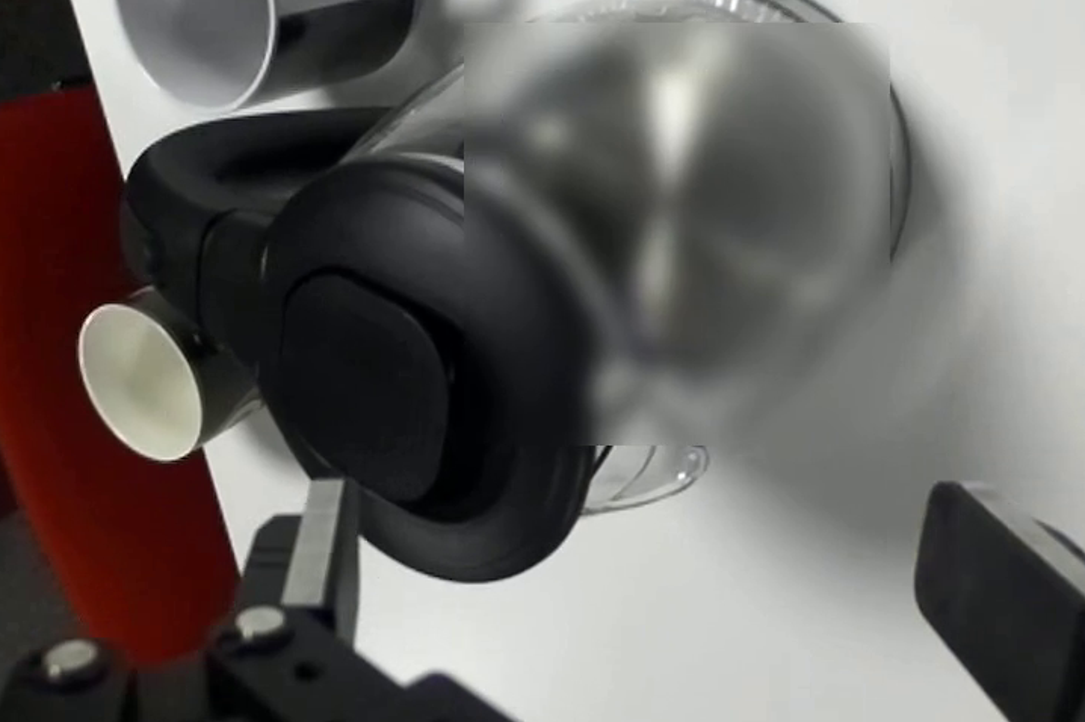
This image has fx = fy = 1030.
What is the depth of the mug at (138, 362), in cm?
55.3
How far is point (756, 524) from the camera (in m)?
0.47
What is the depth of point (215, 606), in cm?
81.9
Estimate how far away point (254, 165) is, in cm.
33.0
